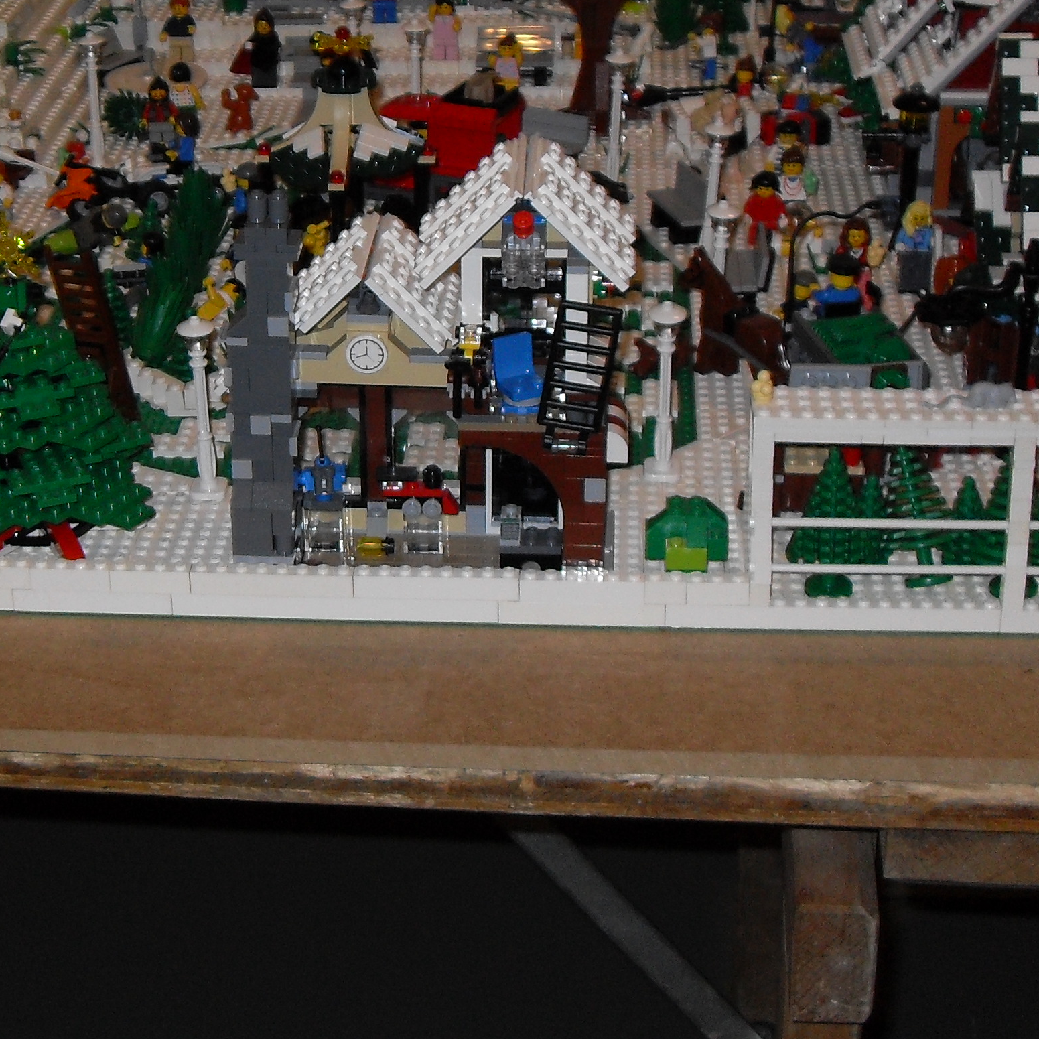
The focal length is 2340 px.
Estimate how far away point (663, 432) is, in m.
0.95
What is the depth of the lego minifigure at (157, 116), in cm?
142.5
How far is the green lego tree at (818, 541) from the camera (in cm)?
88.6
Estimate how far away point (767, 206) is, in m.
1.19
